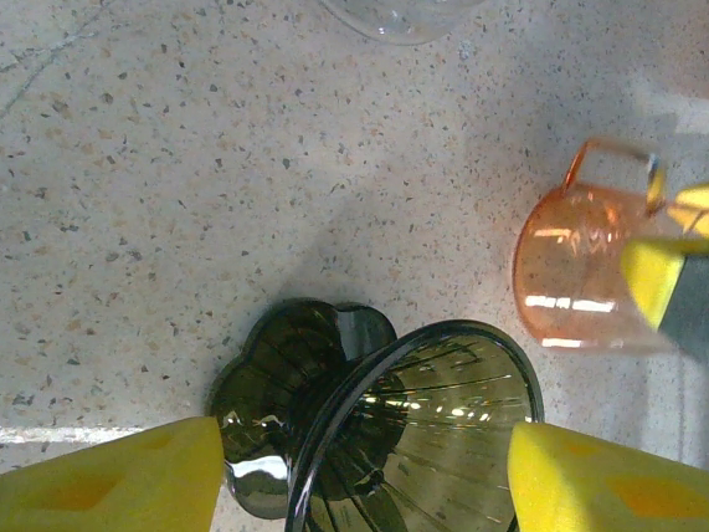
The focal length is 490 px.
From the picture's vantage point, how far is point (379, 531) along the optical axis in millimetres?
181

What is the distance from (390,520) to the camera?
0.610ft

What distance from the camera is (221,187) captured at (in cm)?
18.2

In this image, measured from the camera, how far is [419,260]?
0.798 feet

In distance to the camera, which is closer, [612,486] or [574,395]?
[612,486]

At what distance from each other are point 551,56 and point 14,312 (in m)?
0.295

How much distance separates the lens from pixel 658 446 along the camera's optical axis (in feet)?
1.453

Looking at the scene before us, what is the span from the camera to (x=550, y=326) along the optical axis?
0.919 ft

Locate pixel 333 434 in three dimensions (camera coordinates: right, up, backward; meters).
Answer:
(-0.005, -0.043, -0.123)

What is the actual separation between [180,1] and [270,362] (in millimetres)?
136

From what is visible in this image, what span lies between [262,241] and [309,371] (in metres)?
0.058

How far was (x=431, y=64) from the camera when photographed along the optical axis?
23.2 cm

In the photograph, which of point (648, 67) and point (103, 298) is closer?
point (103, 298)

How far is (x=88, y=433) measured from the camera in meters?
0.166

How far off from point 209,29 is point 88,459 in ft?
0.498

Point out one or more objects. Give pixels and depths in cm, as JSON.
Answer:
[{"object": "dripper", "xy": [407, 455], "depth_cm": 20.0}]

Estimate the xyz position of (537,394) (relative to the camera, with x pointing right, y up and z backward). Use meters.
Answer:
(0.066, -0.046, -0.172)

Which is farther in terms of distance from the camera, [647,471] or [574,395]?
[574,395]
